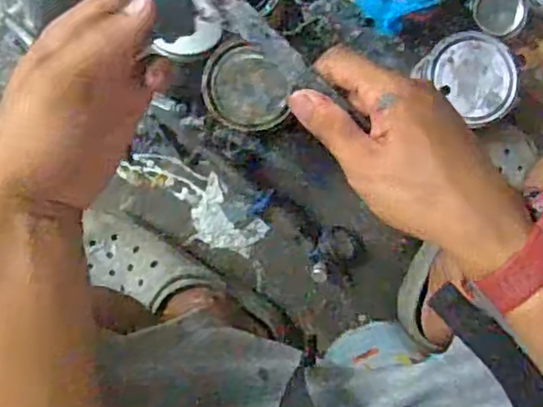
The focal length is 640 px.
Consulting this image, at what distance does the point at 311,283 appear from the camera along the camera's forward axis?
791mm

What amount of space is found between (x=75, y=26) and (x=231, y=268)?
0.51 m

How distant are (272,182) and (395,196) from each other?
0.45 metres

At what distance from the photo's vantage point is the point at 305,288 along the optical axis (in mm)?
795

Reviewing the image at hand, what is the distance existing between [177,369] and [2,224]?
0.16 metres

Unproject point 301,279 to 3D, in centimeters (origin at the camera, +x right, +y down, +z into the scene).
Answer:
(4.0, 8.9, 79.6)

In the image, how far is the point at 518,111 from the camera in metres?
0.79

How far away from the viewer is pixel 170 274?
75.6cm

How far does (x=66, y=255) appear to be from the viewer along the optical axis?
0.37 meters

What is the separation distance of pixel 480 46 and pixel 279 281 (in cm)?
37.2

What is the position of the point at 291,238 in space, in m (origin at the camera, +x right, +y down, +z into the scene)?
(0.028, 0.040, 0.797)

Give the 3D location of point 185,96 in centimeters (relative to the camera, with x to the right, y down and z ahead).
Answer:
(-9.1, -11.9, 70.4)

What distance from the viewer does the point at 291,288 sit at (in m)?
0.80

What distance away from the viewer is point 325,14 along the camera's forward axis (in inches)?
31.06

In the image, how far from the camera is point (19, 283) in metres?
0.35

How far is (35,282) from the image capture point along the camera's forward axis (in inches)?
13.97

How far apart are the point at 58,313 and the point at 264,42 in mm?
182
